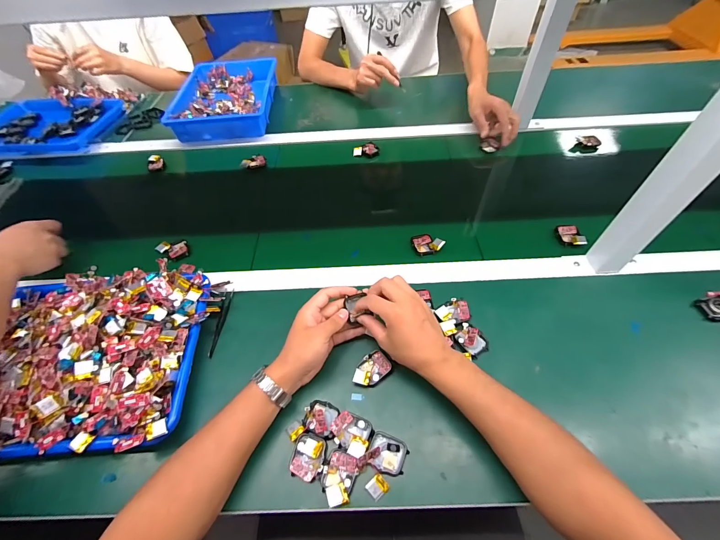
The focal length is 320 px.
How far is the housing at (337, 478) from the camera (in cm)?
37.2
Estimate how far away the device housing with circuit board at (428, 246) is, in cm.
58.0
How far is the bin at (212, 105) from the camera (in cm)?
91.2
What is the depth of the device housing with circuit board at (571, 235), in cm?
57.3
